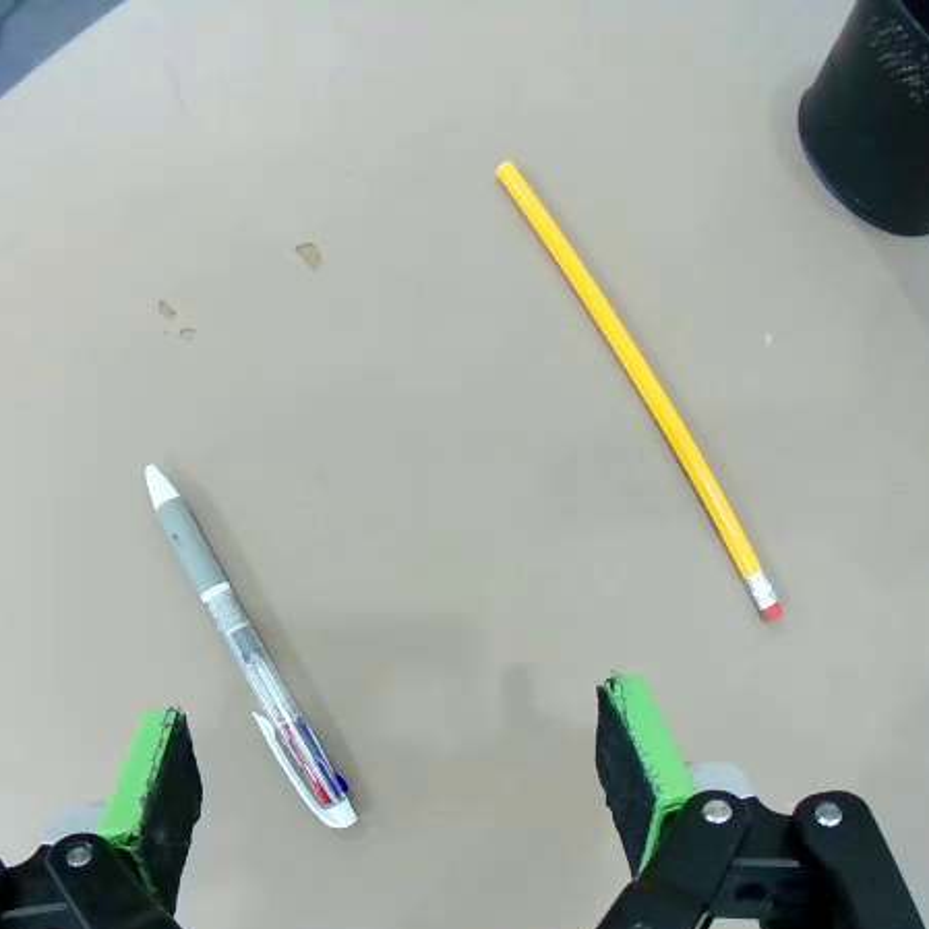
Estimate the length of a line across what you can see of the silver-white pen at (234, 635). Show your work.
Actual span ≈ 14.1 cm
Edge pixels: (145, 477), (343, 829)
Apparent span = sqrt((343 - 145)^2 + (829 - 477)^2) = 404 px
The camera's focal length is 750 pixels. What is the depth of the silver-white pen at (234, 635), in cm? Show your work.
Depth = focal length * actual span / apparent span = 750 * 14.1 / 404 = 26.2 cm
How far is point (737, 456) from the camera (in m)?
0.236
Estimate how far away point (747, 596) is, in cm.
23.0
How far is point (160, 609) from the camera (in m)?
0.264
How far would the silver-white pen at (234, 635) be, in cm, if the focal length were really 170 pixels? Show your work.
Depth = focal length * actual span / apparent span = 170 * 14.1 / 404 = 5.9 cm
